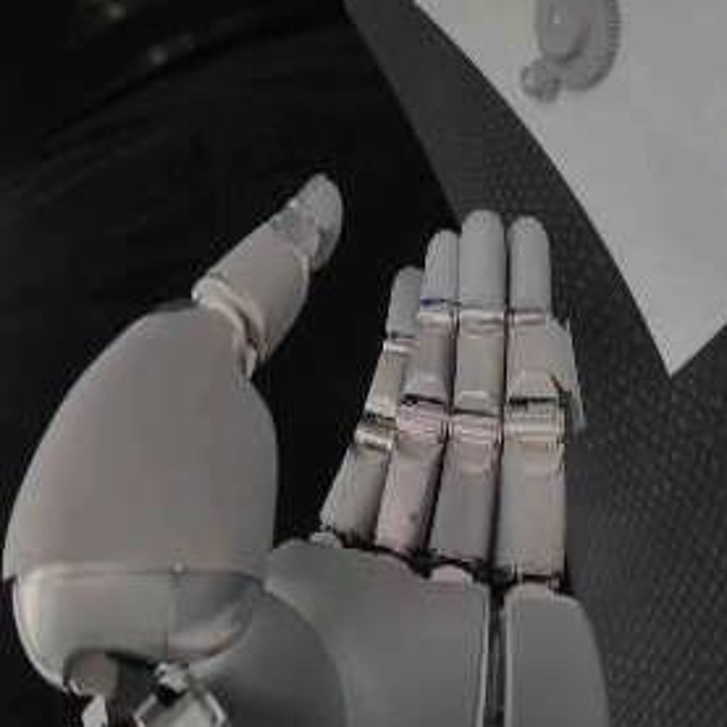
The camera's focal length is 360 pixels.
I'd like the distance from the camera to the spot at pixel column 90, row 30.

Close to 0.730 m.

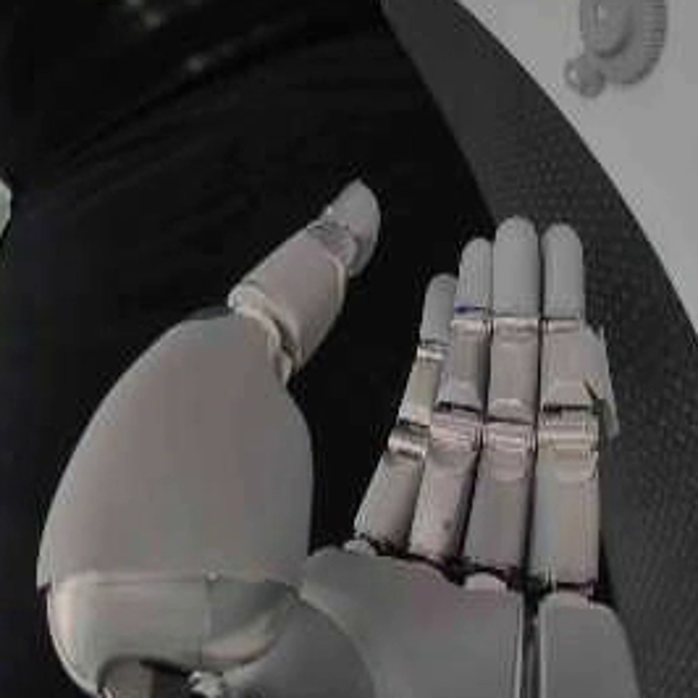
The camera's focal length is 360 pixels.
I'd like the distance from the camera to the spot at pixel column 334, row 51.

Close to 1.118 m.

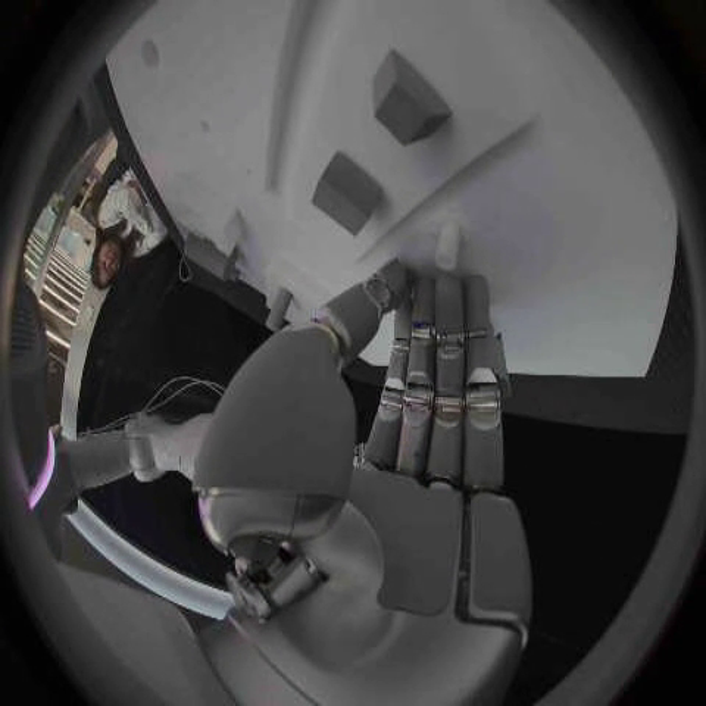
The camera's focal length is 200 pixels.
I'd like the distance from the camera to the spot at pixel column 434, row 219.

Close to 0.080 m.

